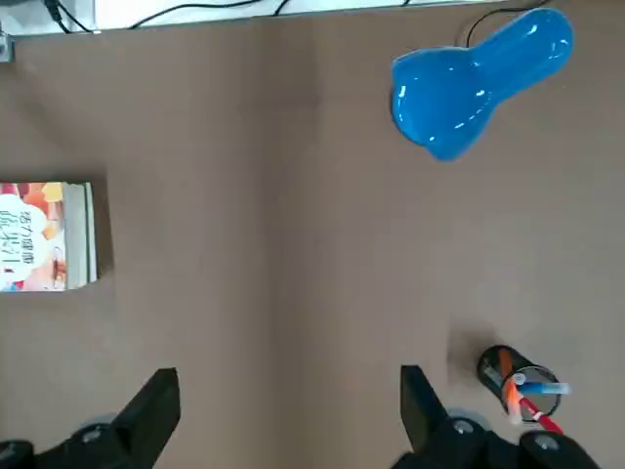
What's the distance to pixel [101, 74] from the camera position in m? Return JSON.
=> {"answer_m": 0.630}
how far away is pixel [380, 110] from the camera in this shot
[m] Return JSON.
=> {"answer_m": 0.623}
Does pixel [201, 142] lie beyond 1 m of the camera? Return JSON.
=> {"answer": false}
